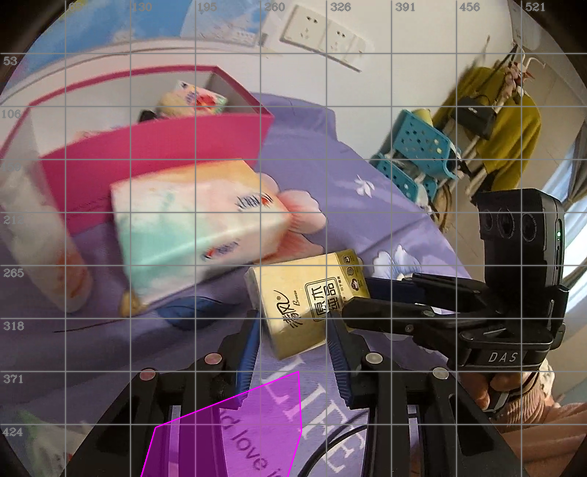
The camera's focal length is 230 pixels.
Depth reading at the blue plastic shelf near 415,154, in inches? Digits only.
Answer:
27.0
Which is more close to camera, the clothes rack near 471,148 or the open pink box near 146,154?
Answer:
open pink box
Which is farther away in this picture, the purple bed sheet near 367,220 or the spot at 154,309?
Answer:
purple bed sheet near 367,220
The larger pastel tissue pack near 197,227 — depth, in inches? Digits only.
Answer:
5.2
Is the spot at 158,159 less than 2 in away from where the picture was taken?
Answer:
No.
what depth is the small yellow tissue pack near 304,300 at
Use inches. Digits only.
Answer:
4.9
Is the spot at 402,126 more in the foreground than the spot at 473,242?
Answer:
Yes.
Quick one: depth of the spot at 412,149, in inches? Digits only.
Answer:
26.9
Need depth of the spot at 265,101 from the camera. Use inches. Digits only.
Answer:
13.9
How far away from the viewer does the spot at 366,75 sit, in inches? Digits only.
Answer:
16.8
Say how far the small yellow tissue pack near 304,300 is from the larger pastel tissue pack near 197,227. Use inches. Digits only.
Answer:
3.1
